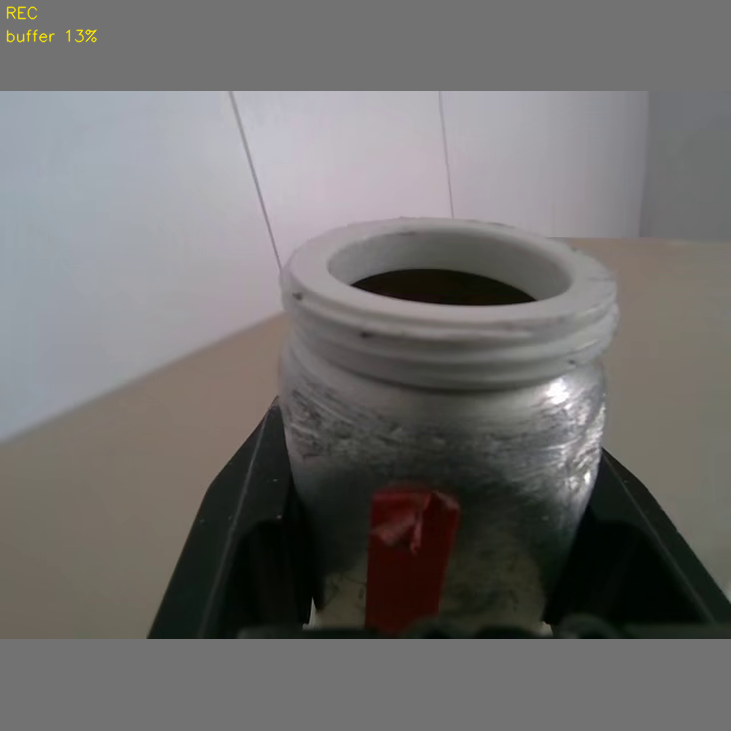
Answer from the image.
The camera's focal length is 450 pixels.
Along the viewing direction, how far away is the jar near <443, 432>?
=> 5.3 cm
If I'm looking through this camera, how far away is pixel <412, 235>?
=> 6.6 cm
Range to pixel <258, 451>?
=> 6.9 cm
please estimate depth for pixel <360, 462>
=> 5.6 cm
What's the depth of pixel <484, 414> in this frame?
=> 5.3 cm
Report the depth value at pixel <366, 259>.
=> 6.6 cm
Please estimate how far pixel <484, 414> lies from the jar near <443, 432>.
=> 0.5 cm
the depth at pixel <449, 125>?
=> 84.1 cm
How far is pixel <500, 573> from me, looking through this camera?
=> 6.0 cm
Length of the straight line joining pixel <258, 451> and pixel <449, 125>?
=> 91.9 cm
